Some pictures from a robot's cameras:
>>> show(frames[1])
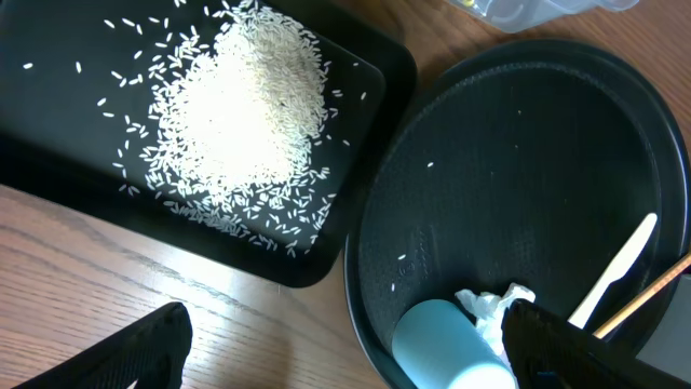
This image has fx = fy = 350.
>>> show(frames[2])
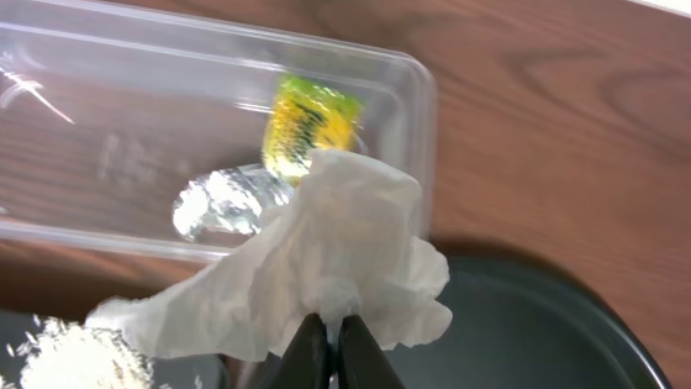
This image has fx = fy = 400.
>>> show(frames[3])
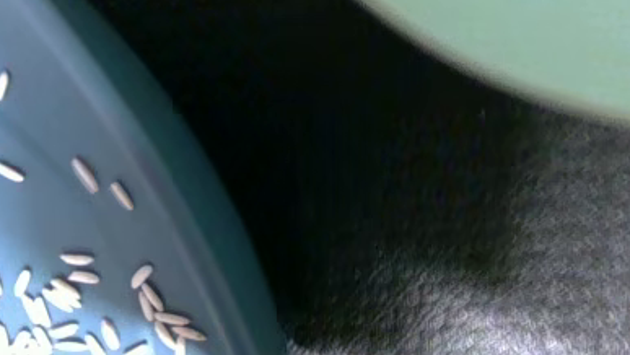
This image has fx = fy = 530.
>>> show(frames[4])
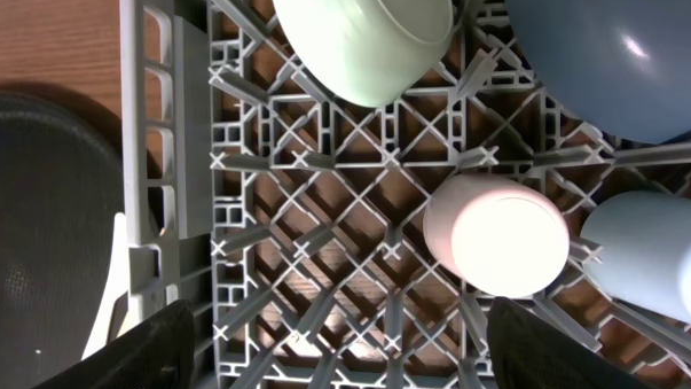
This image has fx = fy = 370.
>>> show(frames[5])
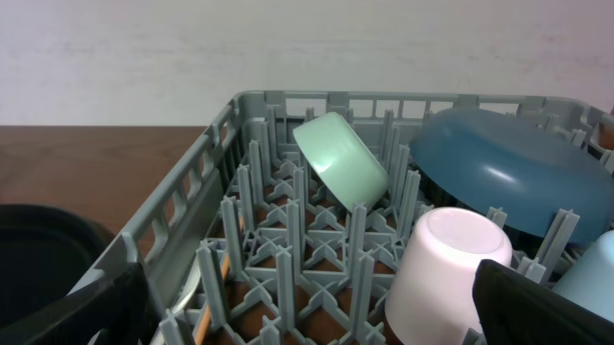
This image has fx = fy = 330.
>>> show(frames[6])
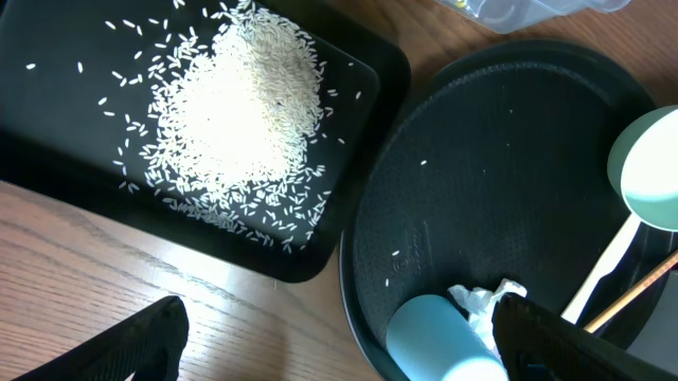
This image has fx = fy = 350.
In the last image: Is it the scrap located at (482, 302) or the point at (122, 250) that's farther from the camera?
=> the scrap located at (482, 302)
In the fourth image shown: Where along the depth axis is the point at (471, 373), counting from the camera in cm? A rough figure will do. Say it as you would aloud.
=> twenty-eight centimetres
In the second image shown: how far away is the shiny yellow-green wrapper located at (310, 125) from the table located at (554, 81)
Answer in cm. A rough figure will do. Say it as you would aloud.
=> twenty-four centimetres
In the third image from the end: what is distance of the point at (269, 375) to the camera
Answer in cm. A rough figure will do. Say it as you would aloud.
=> thirty-one centimetres
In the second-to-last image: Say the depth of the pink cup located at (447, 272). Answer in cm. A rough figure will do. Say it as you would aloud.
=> nineteen centimetres
